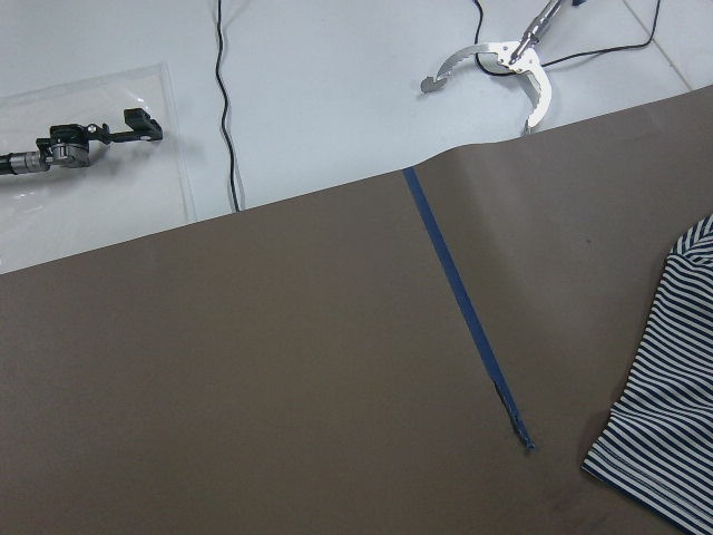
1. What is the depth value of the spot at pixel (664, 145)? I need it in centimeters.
About 47.5 centimeters
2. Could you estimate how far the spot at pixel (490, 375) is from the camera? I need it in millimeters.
About 390 millimeters
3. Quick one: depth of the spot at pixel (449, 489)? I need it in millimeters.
About 357 millimeters
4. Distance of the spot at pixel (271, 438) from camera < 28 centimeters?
No
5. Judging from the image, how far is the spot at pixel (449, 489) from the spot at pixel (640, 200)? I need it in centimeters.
About 29.6 centimeters
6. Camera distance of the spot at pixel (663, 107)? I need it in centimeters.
About 49.2 centimeters
